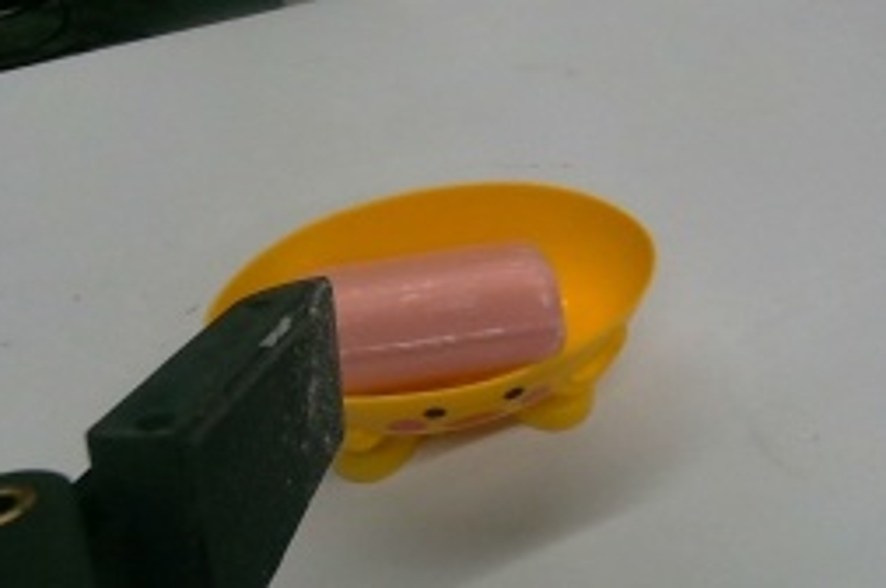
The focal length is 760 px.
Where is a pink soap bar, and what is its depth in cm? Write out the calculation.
Location: (446, 313)
Edges: (437, 252), (456, 383)
Size in the image = √((456 − 437)² + (383 − 252)²) = 132 px
Actual size ≈ 3.5 cm
Depth = focal length × actual size / size in the image = 760 × 3.5 / 132 = 20.2 cm
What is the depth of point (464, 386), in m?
0.198
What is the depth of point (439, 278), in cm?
19.3
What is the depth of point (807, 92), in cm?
37.2
